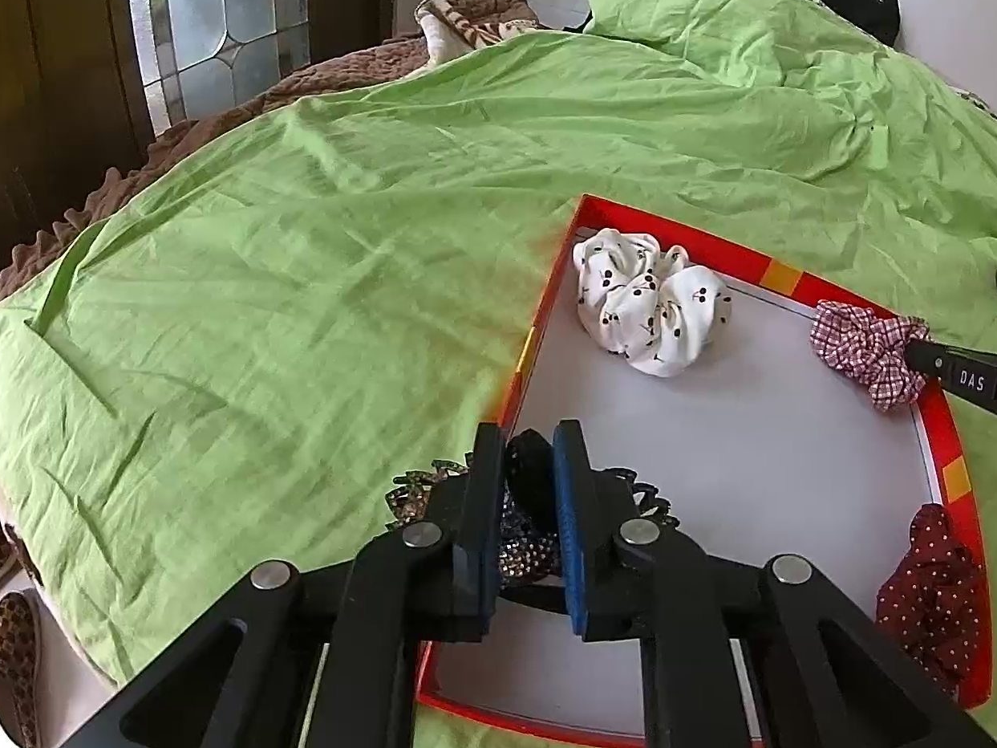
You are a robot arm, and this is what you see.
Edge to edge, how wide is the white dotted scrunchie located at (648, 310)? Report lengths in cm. Approx. 7.9 cm
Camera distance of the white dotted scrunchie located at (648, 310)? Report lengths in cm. Approx. 21.3 cm
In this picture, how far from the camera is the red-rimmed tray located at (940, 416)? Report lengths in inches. Approx. 8.9 in
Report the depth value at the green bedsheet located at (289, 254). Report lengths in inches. Approx. 9.7 in
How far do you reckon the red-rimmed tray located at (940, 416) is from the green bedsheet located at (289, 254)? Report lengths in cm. Approx. 40.3 cm
